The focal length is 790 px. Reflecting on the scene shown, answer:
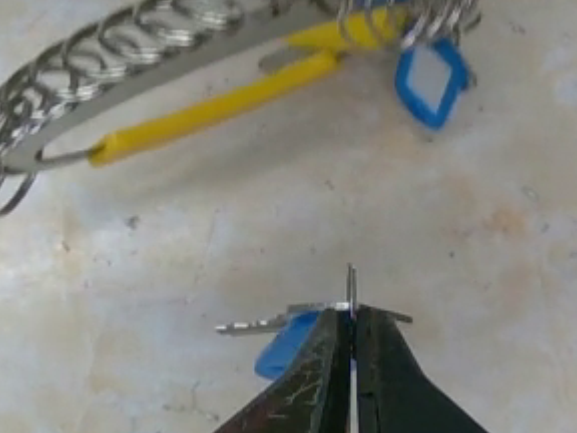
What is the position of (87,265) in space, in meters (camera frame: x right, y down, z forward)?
(-0.062, 0.015, 0.254)

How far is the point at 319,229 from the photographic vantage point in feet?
0.859

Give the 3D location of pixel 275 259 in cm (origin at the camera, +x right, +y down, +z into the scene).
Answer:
(-0.4, 1.4, 26.0)

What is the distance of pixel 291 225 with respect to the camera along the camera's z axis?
261mm

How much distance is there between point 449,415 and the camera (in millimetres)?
92

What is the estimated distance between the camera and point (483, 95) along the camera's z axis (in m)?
0.272

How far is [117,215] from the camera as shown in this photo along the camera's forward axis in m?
0.256

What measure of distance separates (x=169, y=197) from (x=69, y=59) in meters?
0.102

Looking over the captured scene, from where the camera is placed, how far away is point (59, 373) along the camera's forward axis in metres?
0.250

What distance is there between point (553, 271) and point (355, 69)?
0.099m

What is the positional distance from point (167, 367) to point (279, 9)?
13.5 cm

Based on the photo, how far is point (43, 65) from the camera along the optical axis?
0.161 metres

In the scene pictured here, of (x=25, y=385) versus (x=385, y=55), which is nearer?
(x=25, y=385)

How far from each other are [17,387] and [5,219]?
52mm

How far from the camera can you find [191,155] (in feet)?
0.854

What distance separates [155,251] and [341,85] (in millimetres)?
83

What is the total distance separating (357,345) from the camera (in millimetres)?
128

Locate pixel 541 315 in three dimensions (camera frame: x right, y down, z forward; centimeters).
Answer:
(8.9, 3.5, 26.7)

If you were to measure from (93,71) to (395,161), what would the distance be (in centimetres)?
13.3
